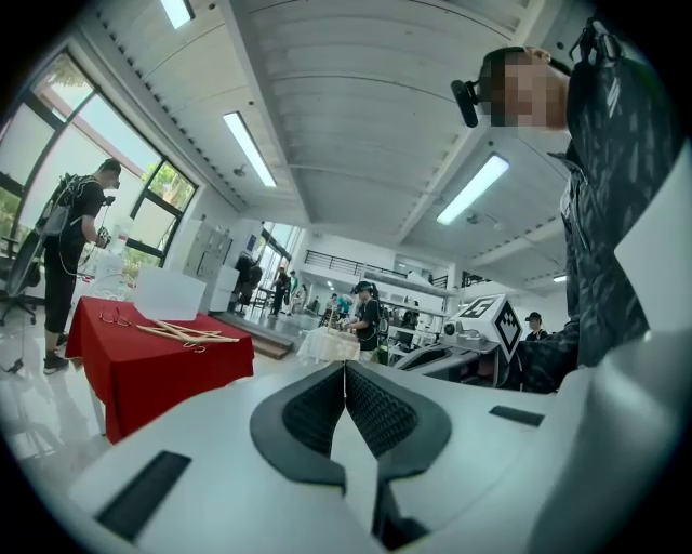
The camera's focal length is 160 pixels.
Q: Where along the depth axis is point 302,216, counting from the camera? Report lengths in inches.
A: It's 137.7 inches away.
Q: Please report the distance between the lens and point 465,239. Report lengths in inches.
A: About 112.5 inches from the camera.
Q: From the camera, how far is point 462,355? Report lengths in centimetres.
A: 16.0 centimetres from the camera.
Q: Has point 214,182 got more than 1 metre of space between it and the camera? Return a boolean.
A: True
